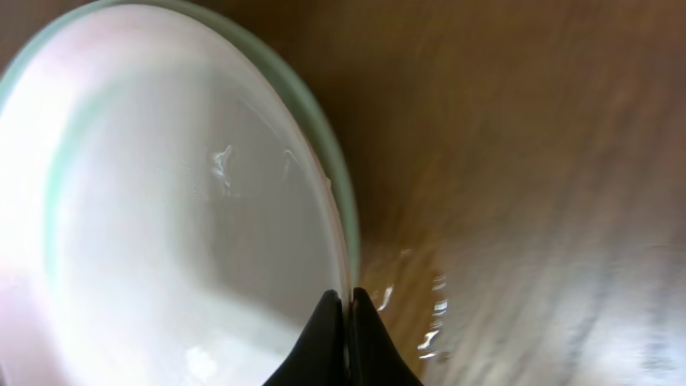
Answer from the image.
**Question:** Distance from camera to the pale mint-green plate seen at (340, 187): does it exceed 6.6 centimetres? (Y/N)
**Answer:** Y.

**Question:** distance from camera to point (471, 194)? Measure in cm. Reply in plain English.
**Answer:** It's roughly 13.0 centimetres from the lens.

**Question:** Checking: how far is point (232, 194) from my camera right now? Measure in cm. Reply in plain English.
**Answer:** Roughly 14.1 centimetres.

